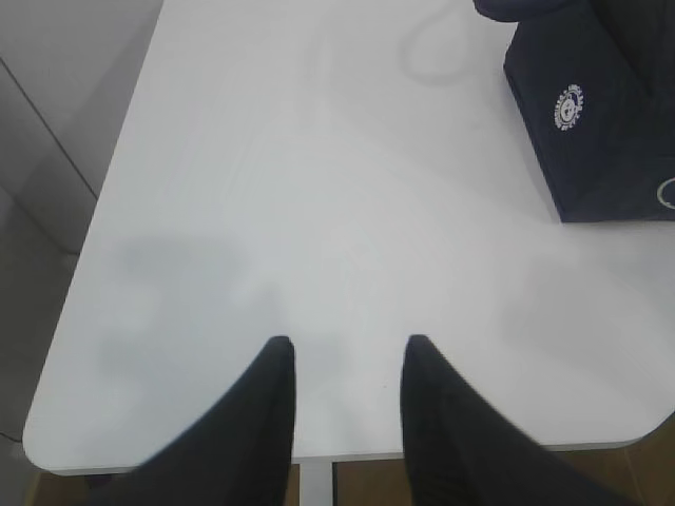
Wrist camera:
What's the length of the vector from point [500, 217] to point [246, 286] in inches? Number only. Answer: 8.5
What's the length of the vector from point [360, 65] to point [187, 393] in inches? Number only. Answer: 15.3
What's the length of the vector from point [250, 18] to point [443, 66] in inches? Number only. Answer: 10.3
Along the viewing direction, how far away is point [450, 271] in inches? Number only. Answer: 16.0
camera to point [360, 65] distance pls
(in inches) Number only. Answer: 22.7
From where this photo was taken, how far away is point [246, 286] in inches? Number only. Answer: 16.4
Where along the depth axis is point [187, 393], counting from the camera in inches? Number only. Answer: 14.4
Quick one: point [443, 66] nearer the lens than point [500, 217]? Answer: No
